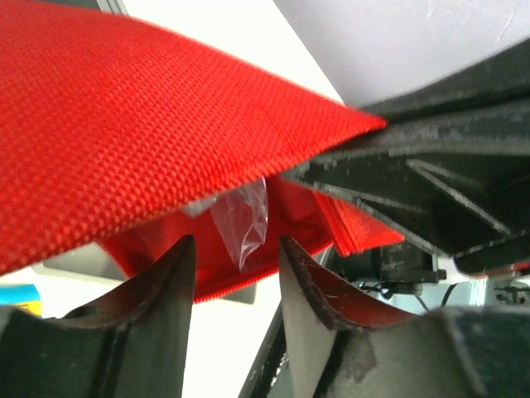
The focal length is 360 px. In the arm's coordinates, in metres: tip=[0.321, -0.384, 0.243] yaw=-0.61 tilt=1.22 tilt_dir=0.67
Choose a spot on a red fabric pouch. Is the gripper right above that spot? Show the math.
Red fabric pouch: pixel (76, 120)
Where the gripper would land: (236, 243)
Error right in the picture ~ -0.077 m
Error up in the picture ~ 0.014 m
Picture right, in the arm's axes = (cos(yaw), sin(yaw)) = (cos(-0.61), sin(-0.61)) = (0.820, -0.573)
Picture up, in the arm's axes = (-sin(yaw), cos(yaw)) = (0.573, 0.820)
Move = error right * picture right + error up * picture up = -0.077 * (0.820, -0.573) + 0.014 * (0.573, 0.820) = (-0.055, 0.056) m
Goal = tip + move = (0.321, -0.384) + (-0.055, 0.056) = (0.266, -0.328) m
Distance to move = sqrt((-0.055)**2 + 0.056**2) = 0.078 m
Lined up (within 0.02 m)? 0.078 >= 0.02, so no
